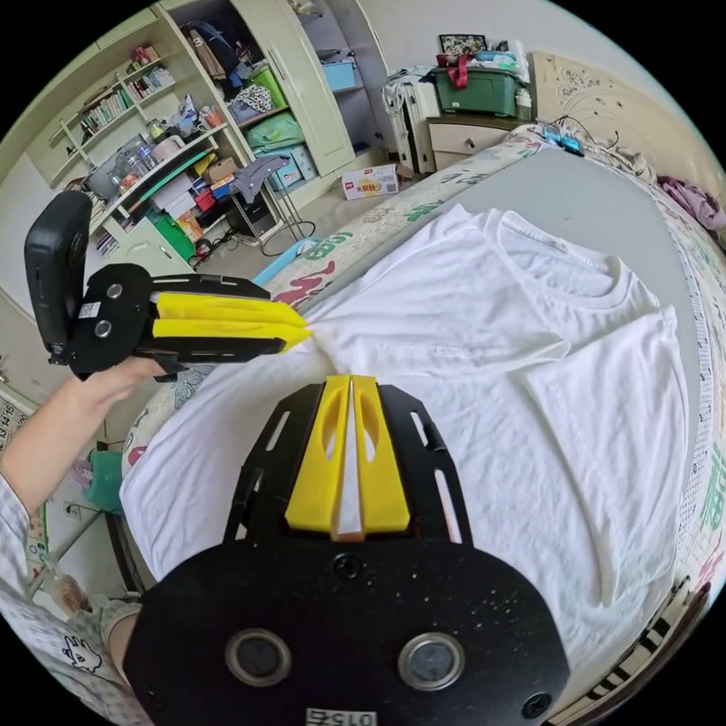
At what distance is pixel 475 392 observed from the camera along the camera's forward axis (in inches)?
7.35

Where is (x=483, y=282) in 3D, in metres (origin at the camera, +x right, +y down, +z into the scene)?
(0.137, -0.093, 0.245)

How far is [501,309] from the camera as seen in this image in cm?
22.2

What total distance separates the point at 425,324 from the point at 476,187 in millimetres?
419

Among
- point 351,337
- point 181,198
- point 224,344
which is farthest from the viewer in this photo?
point 181,198

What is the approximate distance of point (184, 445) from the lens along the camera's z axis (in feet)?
0.749

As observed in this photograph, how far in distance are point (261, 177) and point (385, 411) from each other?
1565mm

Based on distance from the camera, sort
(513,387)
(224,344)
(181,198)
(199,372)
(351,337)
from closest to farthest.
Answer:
(224,344), (513,387), (351,337), (199,372), (181,198)

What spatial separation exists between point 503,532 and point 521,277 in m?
0.261

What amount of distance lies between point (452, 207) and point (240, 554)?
49.5 cm

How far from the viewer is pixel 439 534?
2.04 inches

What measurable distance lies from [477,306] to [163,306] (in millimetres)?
271

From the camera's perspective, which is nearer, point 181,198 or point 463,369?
point 463,369

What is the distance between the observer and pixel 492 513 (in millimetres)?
137

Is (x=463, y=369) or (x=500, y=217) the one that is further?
(x=500, y=217)

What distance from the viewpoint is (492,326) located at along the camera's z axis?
8.44 inches

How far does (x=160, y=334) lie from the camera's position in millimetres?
113

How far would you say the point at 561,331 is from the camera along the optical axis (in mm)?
192

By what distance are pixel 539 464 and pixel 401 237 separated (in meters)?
0.353

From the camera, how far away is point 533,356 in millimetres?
188

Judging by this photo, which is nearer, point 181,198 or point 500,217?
point 500,217

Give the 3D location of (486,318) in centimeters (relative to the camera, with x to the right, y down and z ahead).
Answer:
(12.4, -4.5, 22.0)

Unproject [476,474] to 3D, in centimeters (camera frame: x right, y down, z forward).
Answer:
(8.6, 8.1, 15.4)
